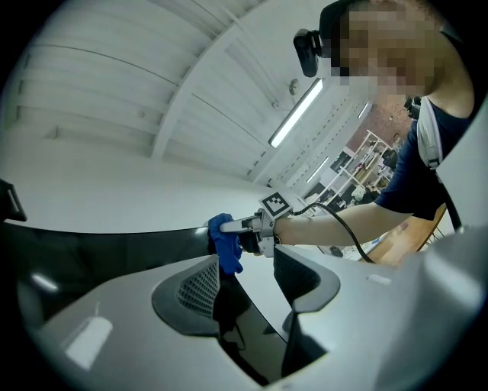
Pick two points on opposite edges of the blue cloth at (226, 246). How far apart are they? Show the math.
Physical size ~ 15.3 cm
Edge pixels: (216, 215), (235, 273)
Apparent size = sqrt((235 - 216)**2 + (273 - 215)**2) = 61 px
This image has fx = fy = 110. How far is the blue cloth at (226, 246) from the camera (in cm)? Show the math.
Depth = focal length * physical size / apparent size = 110 * 15.3 / 61 = 27.6 cm
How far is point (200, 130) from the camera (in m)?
1.168
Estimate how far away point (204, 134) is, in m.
1.233
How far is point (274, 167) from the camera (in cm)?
269.5
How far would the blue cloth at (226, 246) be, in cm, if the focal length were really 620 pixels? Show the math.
Depth = focal length * physical size / apparent size = 620 * 15.3 / 61 = 155.5 cm
